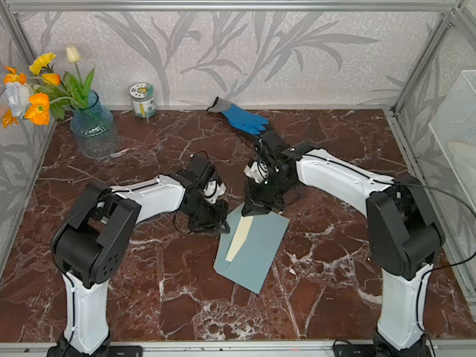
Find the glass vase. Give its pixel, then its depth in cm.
(93, 127), 101.5 cm
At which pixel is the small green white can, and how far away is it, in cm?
(143, 102), 115.8 cm
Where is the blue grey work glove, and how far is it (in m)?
(239, 118), 1.176 m
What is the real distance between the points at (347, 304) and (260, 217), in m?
0.287
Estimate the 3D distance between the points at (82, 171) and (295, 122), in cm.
69.4
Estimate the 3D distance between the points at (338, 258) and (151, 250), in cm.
47.3
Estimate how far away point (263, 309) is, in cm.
82.8
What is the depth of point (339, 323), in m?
0.808
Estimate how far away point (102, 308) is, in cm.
61.5
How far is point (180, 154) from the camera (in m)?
1.112
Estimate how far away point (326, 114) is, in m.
1.222
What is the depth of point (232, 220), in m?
0.955
